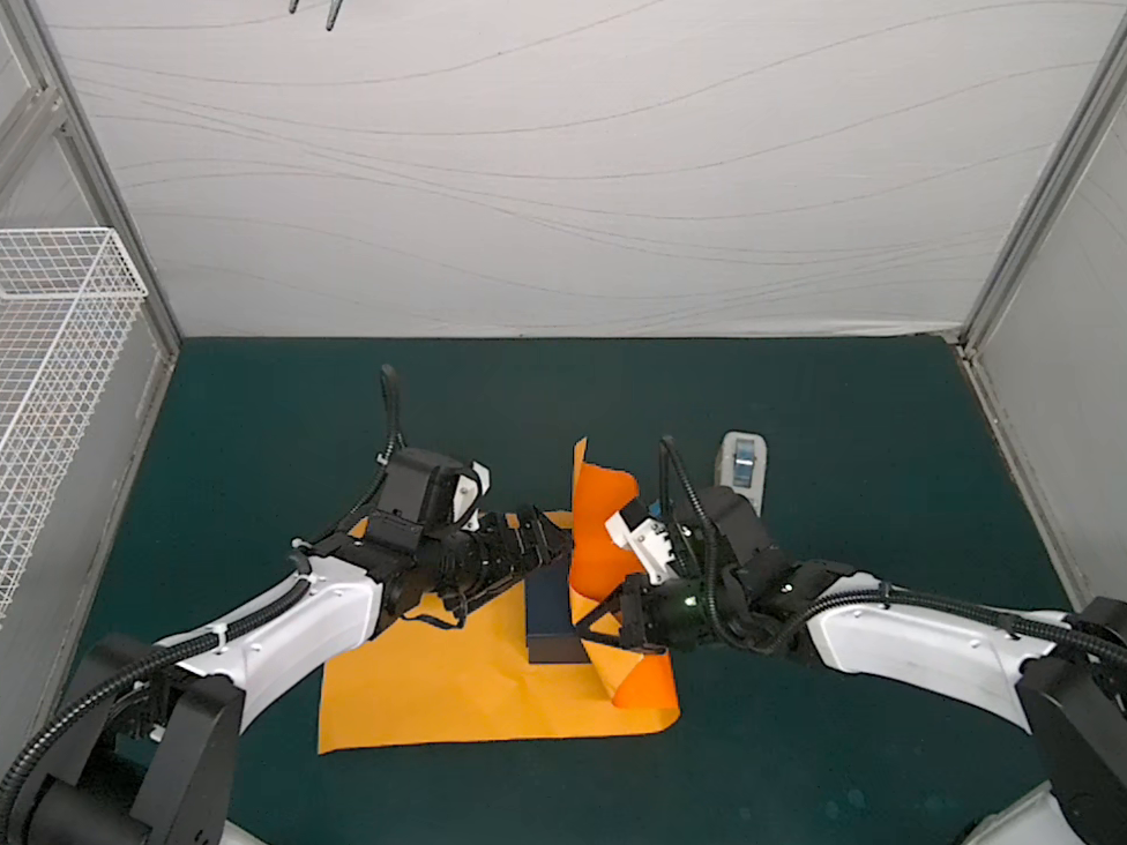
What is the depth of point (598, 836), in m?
0.821
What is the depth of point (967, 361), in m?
1.263
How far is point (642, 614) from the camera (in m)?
0.759
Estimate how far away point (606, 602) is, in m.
0.826
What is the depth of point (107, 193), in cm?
105.5
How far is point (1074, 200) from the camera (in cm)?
106.7
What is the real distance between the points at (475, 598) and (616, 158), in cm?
57.3
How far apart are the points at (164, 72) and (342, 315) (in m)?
0.400
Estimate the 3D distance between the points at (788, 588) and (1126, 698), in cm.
23.2
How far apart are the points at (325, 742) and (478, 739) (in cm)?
15.8
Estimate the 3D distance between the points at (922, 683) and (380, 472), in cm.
44.4
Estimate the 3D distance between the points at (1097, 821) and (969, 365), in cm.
90.0
